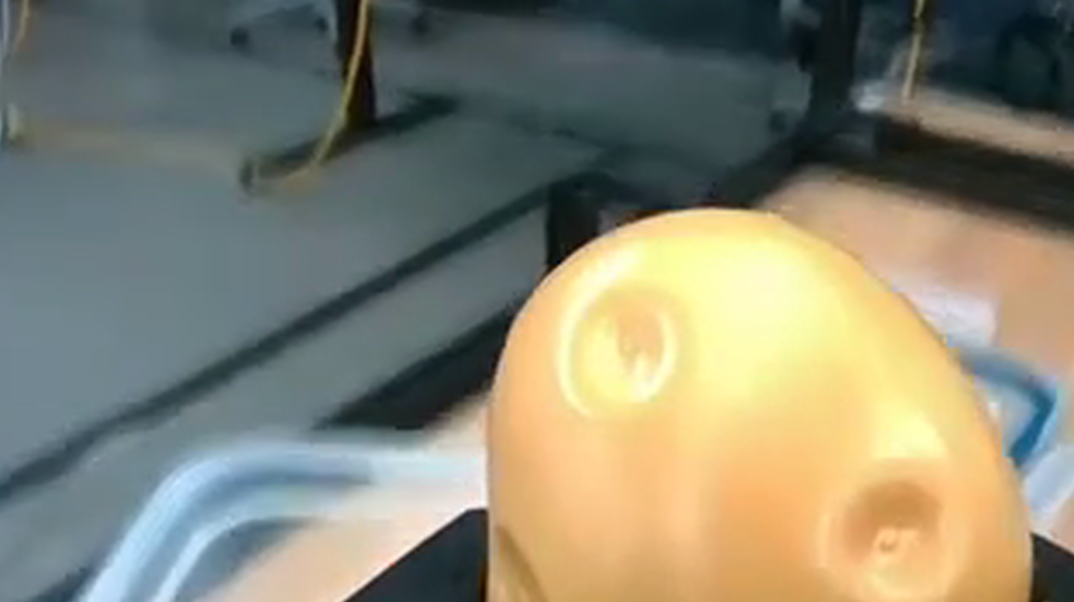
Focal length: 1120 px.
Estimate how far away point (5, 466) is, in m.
1.79
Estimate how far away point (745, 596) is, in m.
0.07
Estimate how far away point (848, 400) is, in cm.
7.7
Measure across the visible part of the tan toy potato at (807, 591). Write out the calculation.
Actual span ≈ 3.9 cm
Edge pixels: (490, 591), (1027, 591)
Apparent span = 1027 - 490 = 537 px
